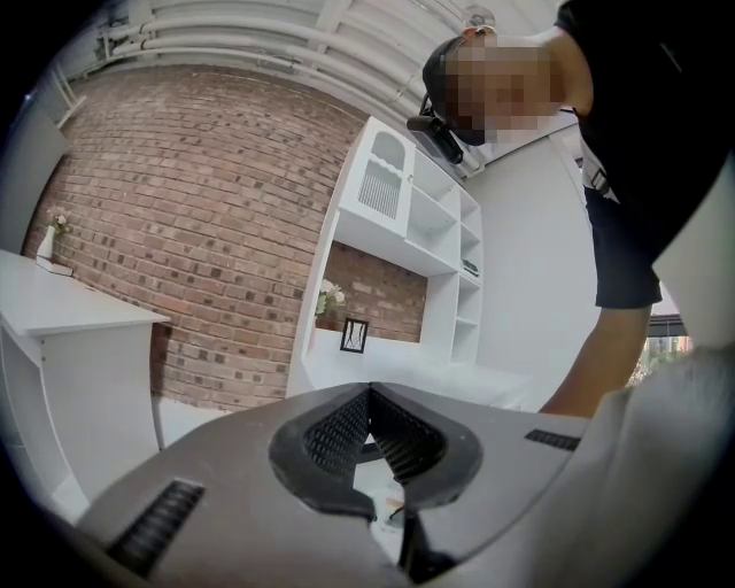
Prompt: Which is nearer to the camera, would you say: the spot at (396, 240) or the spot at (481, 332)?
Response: the spot at (396, 240)

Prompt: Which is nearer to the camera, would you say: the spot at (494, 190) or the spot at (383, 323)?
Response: the spot at (383, 323)

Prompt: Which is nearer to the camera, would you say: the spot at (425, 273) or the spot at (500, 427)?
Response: the spot at (500, 427)

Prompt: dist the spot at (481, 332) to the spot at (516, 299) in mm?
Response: 370 millimeters

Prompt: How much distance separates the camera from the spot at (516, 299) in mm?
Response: 1064 millimeters

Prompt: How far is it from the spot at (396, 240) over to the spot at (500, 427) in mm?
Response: 762 millimeters

